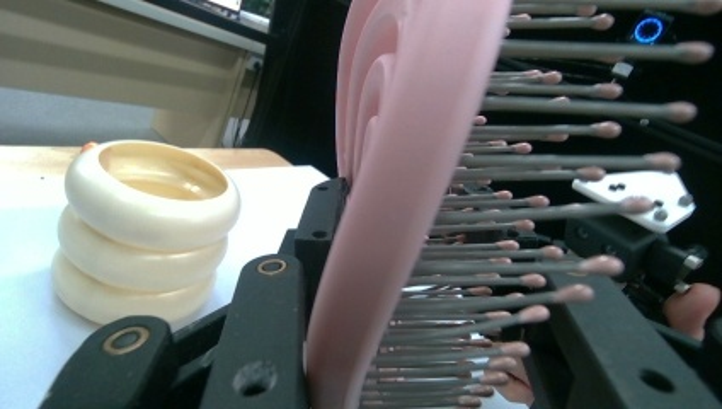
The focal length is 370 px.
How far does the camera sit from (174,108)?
1.648 meters

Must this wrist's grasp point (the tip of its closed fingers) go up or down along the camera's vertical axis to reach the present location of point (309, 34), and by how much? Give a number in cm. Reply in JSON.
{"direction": "up", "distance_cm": 63.4}

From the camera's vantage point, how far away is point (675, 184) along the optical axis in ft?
0.681

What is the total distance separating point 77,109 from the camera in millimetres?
1934

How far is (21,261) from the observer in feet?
0.831

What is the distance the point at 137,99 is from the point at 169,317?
1566 millimetres

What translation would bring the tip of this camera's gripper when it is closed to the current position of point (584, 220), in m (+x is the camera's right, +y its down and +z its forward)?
(0.121, 0.007, 0.103)

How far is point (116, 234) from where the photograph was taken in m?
0.207

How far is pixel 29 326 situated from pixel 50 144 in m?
1.809

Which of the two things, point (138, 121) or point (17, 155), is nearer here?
point (17, 155)

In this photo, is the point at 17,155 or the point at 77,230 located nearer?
the point at 77,230

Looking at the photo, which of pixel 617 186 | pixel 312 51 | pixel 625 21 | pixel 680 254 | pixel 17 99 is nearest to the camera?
pixel 680 254

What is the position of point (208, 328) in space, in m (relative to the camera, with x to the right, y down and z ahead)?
(-0.029, 0.023, 0.070)

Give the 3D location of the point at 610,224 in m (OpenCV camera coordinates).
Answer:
(0.140, 0.011, 0.205)

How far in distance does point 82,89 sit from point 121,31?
0.256 meters

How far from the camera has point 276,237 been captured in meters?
0.417

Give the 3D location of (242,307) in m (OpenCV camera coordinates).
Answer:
(-0.021, 0.018, 0.064)

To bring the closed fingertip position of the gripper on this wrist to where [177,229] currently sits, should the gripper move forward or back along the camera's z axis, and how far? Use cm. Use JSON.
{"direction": "forward", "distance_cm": 10.4}

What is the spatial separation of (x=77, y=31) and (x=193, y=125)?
639 mm

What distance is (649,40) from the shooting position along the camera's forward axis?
0.897 meters

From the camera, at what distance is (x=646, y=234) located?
0.194 meters

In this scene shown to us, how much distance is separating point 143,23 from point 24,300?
1.484 meters

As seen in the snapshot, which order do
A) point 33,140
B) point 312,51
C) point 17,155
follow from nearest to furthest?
point 17,155, point 312,51, point 33,140

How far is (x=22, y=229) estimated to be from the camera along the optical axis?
0.910 feet

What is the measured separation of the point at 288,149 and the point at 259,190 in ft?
3.402

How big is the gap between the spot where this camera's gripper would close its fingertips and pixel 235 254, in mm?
286

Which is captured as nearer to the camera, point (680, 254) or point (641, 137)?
point (680, 254)
